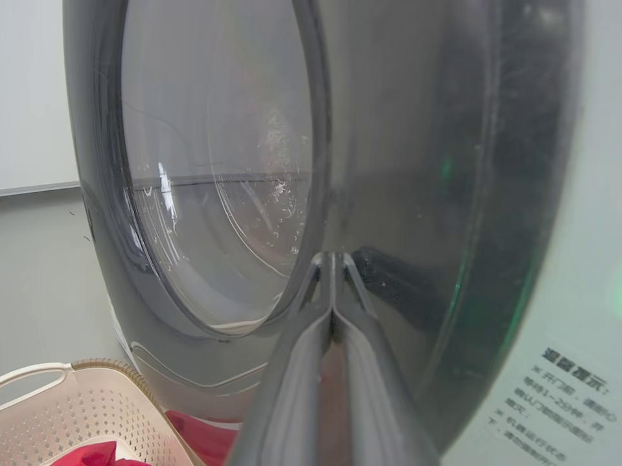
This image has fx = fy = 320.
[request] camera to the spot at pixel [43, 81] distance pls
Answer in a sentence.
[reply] The spot at pixel [43, 81] has a depth from the camera of 83.4 cm.
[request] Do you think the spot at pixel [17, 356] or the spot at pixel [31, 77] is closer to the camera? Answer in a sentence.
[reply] Between the spot at pixel [17, 356] and the spot at pixel [31, 77], the one more in the foreground is the spot at pixel [17, 356].
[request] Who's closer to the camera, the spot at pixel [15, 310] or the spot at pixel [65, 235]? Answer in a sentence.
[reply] Comparing the spot at pixel [15, 310] and the spot at pixel [65, 235], the smaller distance from the camera belongs to the spot at pixel [15, 310].
